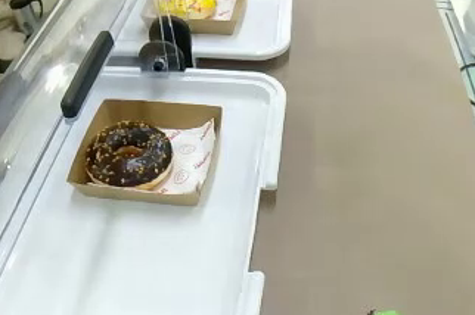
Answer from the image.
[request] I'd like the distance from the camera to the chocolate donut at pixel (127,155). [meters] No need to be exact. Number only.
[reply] 0.56
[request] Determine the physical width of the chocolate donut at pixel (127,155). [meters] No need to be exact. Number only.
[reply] 0.09
